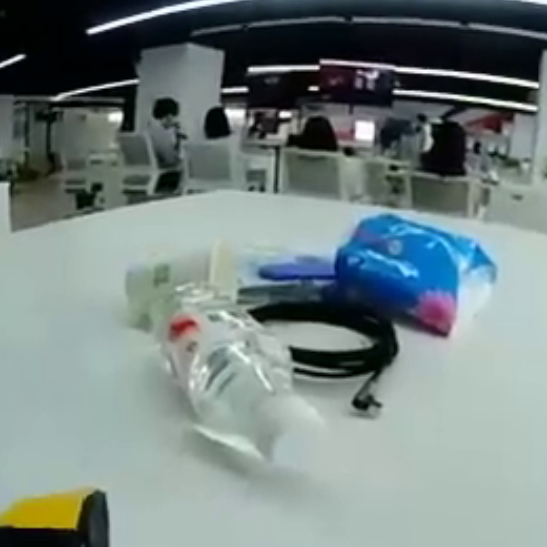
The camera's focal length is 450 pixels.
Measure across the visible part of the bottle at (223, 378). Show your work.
Real size ≈ 6.2 cm
Opposite edges: (187, 396), (287, 348)
Size in pixels = √((287 − 187)² + (396 − 348)²) = 111 px
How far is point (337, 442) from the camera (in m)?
0.248
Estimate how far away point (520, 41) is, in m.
5.009
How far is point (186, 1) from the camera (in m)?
4.166
